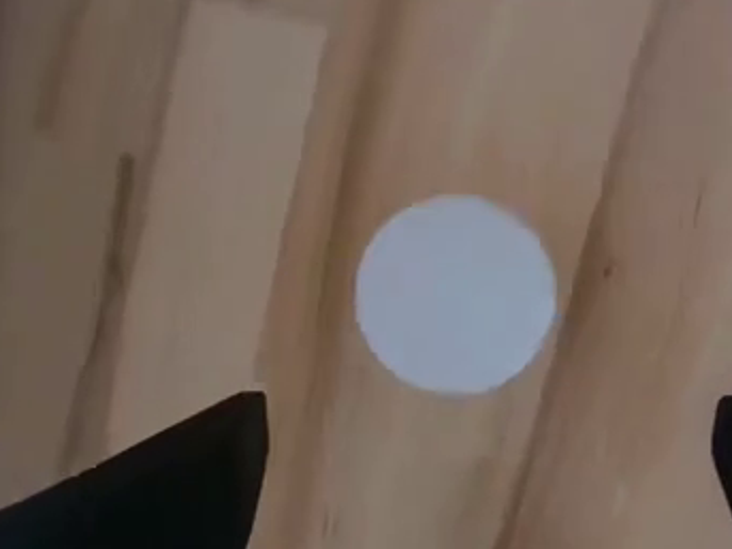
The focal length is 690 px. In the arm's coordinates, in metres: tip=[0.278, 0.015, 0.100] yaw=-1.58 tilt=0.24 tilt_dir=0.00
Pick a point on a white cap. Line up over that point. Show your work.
White cap: pixel (455, 293)
Spot straight below the gripper: (488, 373)
Offset right in the picture ≈ -0.007 m
Offset up in the picture ≈ 0.019 m
Picture right, in the arm's axes = (cos(yaw), sin(yaw)) = (cos(-1.58), sin(-1.58)) = (-0.009, -1.000)
Picture up, in the arm's axes = (-sin(yaw), cos(yaw)) = (1.000, -0.009)
Move = offset right · picture right + offset up · picture up = -0.007 · (-0.009, -1.000) + 0.019 · (1.000, -0.009) = (0.019, 0.007) m
Goal = tip + move = (0.278, 0.015) + (0.019, 0.007) = (0.297, 0.022) m
Distance to move = √(0.019² + 0.007²) = 0.02025 m
Lined up before the move (within 0.02 m)? 0.02025 ≥ 0.02, so no
